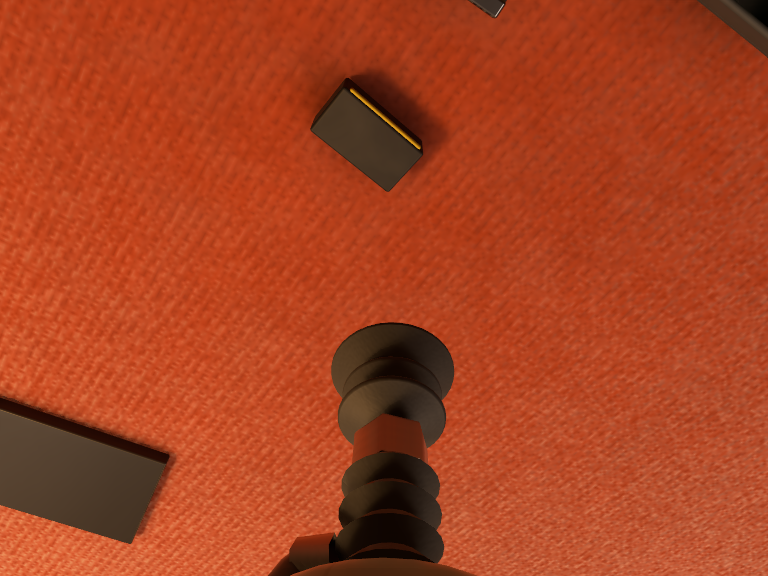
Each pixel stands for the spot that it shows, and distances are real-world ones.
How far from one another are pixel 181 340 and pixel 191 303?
0.124ft

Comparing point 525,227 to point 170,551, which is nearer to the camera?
point 525,227

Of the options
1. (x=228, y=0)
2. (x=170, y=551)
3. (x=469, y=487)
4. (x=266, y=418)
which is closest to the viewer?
(x=228, y=0)

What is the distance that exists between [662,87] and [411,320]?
227mm

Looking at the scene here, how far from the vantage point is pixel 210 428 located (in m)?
0.53

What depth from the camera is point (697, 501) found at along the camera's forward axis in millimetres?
562

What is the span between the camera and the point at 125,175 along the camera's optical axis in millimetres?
405

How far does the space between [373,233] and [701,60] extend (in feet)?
0.74

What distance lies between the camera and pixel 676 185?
399 mm

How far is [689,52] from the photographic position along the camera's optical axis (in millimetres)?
355

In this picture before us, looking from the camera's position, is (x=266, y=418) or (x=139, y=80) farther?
(x=266, y=418)

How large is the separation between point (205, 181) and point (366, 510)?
1.155 ft

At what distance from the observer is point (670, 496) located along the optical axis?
56.0 cm

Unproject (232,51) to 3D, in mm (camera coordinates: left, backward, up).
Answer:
(90, -362, 140)

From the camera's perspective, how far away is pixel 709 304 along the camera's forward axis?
1.469 ft

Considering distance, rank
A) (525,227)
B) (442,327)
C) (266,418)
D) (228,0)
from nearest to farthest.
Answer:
1. (228,0)
2. (525,227)
3. (442,327)
4. (266,418)

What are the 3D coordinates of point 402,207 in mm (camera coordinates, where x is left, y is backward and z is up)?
(-13, -412, 55)

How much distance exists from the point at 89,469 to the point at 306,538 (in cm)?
53.0

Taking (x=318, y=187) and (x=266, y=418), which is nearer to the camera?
(x=318, y=187)

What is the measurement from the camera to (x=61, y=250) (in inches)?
17.21

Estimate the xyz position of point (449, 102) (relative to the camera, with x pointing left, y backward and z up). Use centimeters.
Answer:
(-4.0, -37.4, 11.4)

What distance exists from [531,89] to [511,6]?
0.05 meters

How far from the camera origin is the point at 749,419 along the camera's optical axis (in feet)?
1.66
